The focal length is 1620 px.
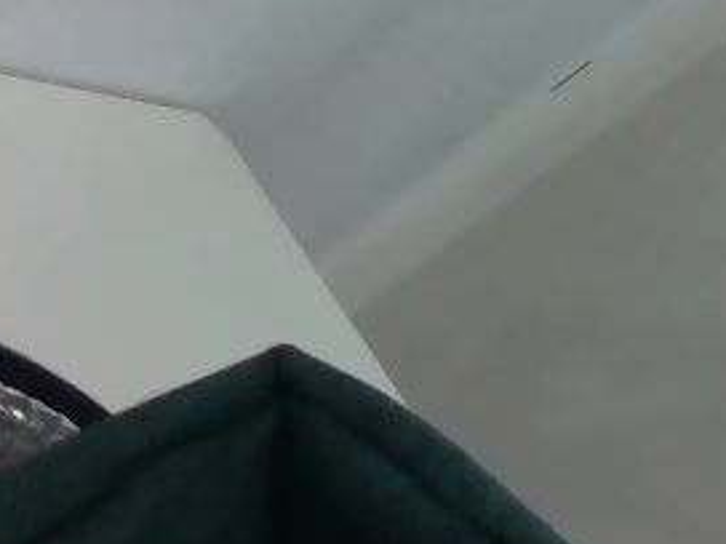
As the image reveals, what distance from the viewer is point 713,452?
149.5cm

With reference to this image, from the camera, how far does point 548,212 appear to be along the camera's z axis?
1504 millimetres

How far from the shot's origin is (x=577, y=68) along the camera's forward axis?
125.7cm

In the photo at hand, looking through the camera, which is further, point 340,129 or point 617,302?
point 617,302

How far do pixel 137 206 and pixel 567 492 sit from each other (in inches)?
34.01

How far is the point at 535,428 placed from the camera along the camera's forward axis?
5.017 ft

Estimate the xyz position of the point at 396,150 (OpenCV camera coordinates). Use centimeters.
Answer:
(2.4, -8.9, 118.8)

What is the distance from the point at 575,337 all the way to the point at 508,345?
0.209ft

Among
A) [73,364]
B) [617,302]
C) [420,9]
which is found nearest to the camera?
[73,364]

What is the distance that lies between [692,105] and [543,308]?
23.3cm

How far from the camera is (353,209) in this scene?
126.9 cm

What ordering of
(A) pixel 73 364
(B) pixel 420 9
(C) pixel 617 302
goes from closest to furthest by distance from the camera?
(A) pixel 73 364 < (B) pixel 420 9 < (C) pixel 617 302

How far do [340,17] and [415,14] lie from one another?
78mm

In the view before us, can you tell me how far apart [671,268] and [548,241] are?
0.12 metres

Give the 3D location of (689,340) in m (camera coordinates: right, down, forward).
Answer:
(0.301, 0.063, 1.488)

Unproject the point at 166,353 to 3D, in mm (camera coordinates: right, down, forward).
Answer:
(-82, 34, 689)

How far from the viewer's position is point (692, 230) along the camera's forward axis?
147.6cm

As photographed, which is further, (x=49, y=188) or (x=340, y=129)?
(x=340, y=129)

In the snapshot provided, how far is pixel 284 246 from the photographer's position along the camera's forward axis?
0.89 m

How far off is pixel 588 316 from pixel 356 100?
0.55m

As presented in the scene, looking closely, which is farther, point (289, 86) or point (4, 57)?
point (289, 86)

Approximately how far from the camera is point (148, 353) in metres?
0.67

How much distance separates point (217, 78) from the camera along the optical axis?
2.813 feet
